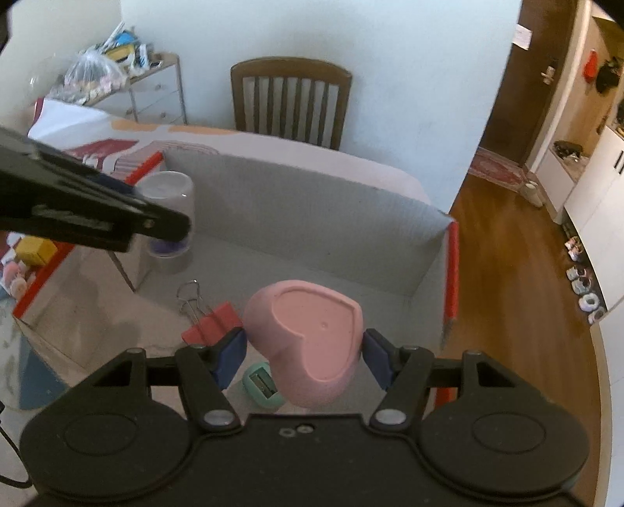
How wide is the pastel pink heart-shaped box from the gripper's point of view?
Approx. 0.051 m
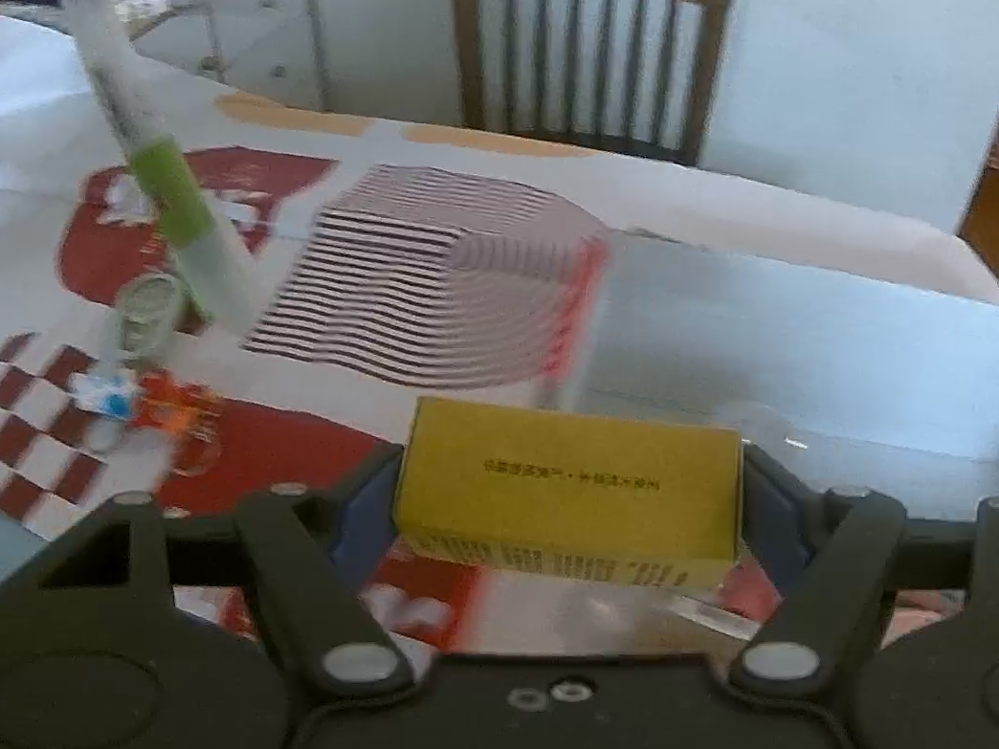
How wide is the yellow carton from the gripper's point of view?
Approx. 0.028 m
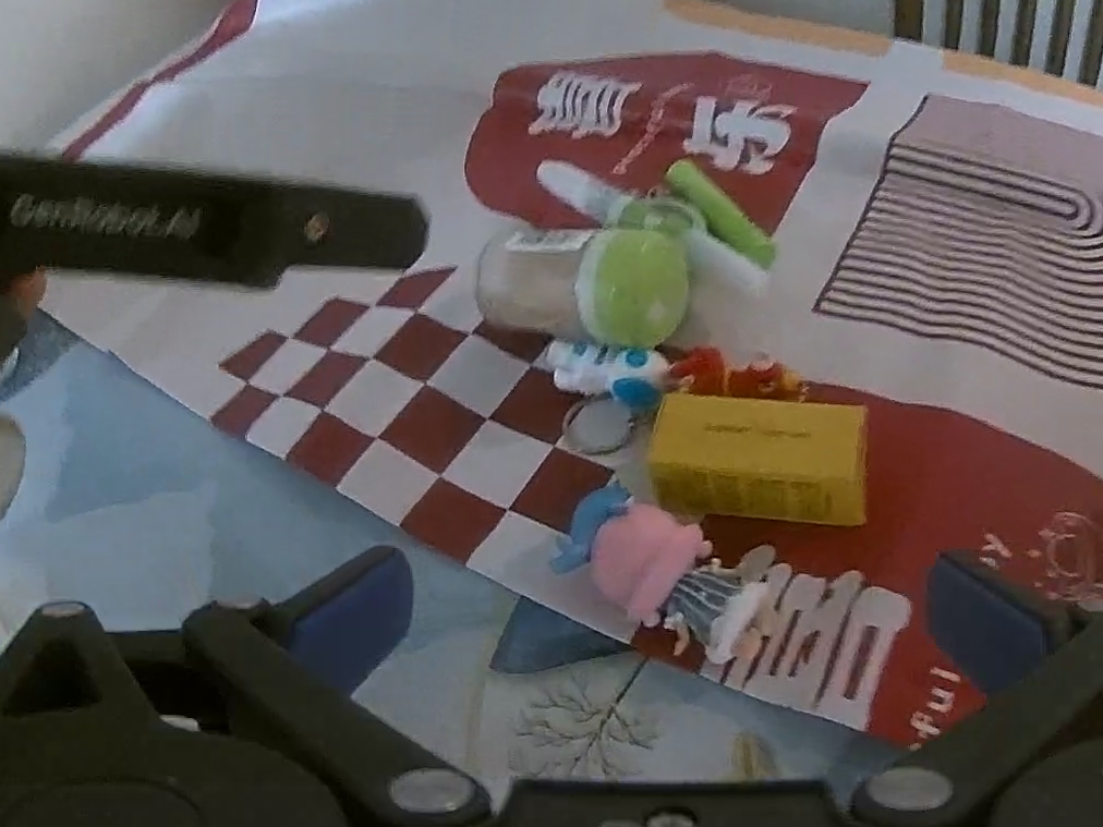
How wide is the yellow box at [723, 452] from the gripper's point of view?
Approx. 0.040 m
